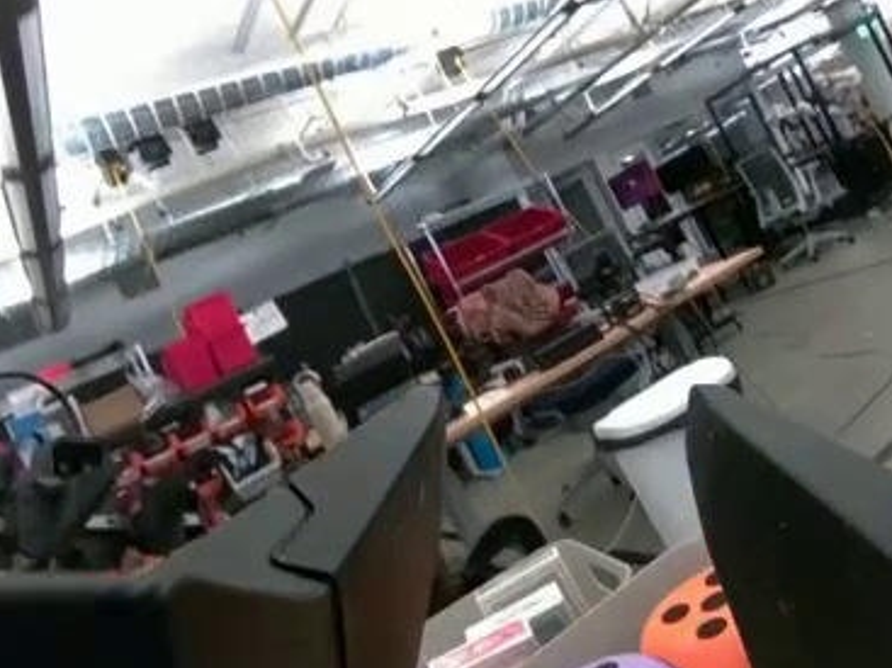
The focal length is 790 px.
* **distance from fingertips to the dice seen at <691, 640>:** 12.5 inches.
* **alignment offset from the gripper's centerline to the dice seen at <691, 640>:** Right 3.4 inches, down 9.2 inches.
